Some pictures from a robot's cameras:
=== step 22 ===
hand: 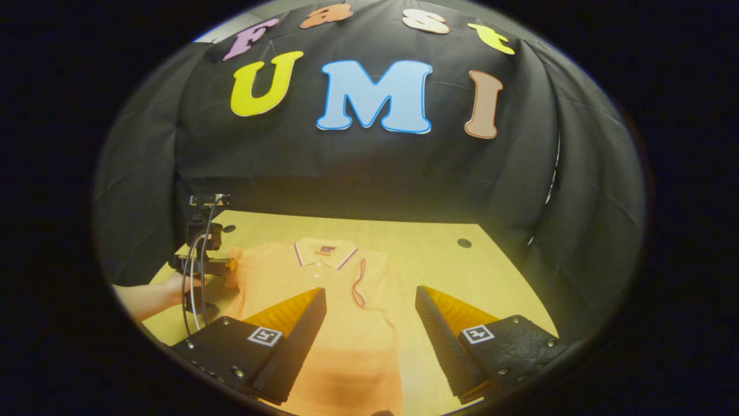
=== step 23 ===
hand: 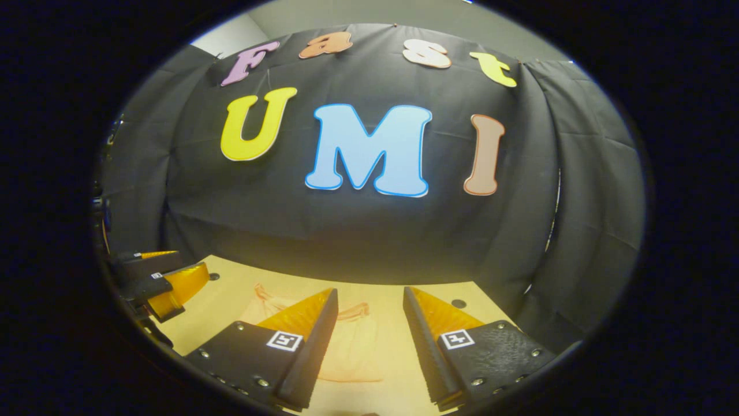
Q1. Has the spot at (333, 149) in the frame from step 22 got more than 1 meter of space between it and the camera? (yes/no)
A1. no

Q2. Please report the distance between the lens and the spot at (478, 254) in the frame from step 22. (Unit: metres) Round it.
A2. approximately 0.51 meters

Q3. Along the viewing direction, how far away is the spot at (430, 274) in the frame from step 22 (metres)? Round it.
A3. approximately 0.43 meters

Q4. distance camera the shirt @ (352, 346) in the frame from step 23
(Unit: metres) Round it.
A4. approximately 0.31 meters

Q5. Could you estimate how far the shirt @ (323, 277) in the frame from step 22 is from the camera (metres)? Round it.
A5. approximately 0.40 meters

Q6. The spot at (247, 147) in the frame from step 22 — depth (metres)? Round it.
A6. approximately 0.51 meters

